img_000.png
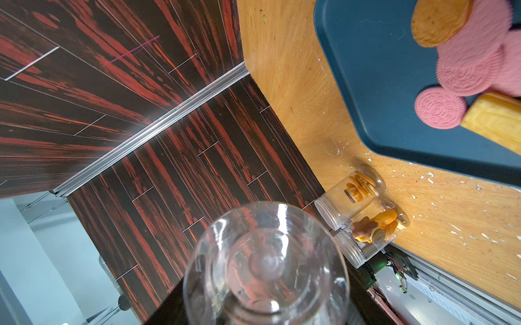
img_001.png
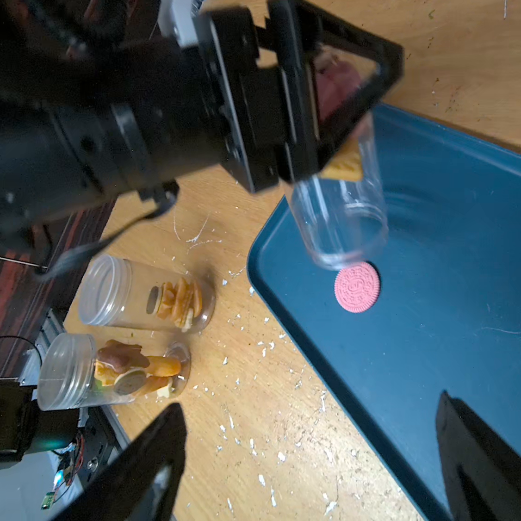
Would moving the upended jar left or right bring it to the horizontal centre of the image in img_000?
Left.
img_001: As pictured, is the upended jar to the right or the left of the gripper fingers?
Left.
